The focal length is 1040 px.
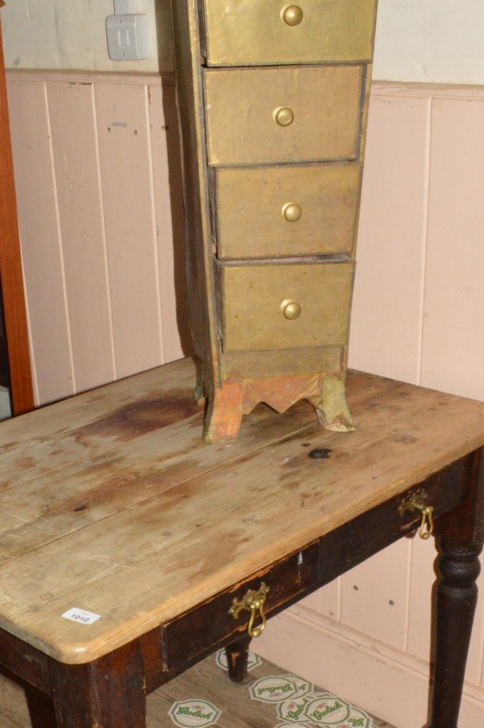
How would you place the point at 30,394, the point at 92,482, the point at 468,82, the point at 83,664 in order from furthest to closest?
the point at 30,394 > the point at 468,82 > the point at 92,482 > the point at 83,664

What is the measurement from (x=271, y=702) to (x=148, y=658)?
111cm

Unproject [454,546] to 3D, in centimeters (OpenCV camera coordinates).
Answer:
(37, 32, 181)

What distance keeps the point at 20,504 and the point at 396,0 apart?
3.56ft

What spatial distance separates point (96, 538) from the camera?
4.50ft

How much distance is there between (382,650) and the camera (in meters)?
2.19

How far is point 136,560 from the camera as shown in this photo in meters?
1.31

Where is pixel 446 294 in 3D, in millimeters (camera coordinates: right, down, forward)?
(368, -123, 1917)

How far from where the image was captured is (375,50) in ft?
6.33

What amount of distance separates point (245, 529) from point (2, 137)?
147cm

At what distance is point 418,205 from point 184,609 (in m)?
0.97

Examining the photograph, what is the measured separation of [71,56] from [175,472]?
1.30 metres

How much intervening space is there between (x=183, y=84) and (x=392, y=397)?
25.8 inches

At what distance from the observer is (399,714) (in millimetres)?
2179

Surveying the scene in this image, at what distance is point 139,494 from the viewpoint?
1.49 m

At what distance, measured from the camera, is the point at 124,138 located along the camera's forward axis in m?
2.35

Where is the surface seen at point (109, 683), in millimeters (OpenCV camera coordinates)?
(-157, 379, 1197)

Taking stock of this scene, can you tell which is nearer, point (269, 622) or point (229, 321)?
point (229, 321)

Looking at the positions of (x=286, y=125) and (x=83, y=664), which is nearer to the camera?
(x=83, y=664)

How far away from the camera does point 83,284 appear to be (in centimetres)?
257

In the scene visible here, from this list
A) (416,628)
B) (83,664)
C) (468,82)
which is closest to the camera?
(83,664)

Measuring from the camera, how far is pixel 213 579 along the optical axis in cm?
126
